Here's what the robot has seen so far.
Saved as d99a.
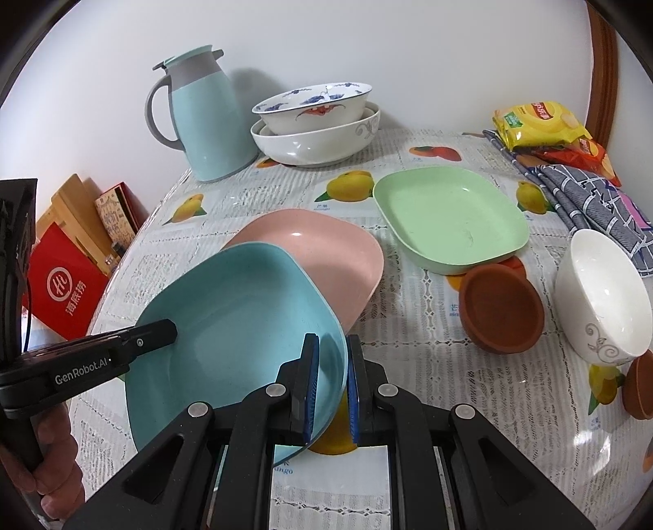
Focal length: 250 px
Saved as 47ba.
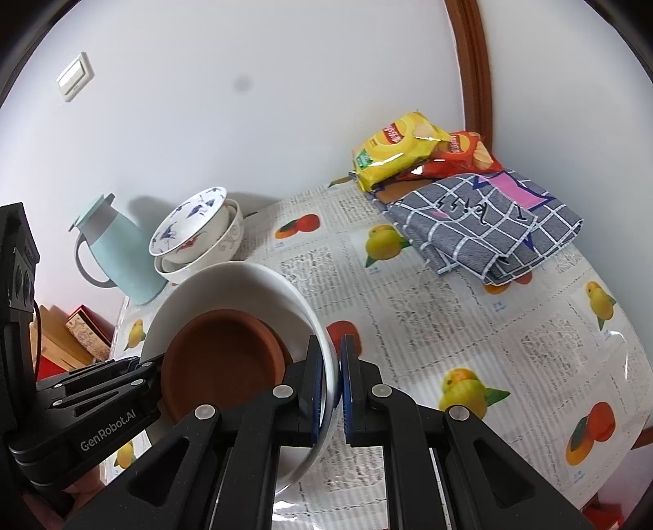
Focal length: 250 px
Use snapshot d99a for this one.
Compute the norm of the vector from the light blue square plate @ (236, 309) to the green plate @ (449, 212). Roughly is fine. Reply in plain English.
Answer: I get 0.23 meters.
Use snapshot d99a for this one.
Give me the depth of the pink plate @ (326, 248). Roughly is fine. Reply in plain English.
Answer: Maybe 0.22 meters.
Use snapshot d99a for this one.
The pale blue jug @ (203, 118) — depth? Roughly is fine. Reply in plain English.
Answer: Roughly 0.29 meters from the viewpoint.
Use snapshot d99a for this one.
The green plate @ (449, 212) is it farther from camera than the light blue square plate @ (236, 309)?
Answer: Yes.
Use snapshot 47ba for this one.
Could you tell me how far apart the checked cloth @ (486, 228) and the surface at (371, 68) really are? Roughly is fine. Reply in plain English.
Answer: Roughly 0.39 meters in a straight line.
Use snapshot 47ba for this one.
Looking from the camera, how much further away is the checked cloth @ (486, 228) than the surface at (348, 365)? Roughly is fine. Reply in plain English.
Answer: About 0.19 meters.
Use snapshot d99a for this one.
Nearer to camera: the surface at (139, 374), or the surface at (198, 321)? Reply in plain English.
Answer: The surface at (139, 374), I think.
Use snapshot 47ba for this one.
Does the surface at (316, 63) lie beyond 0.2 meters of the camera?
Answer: Yes.
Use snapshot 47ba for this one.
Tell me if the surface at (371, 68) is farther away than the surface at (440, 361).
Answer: Yes.
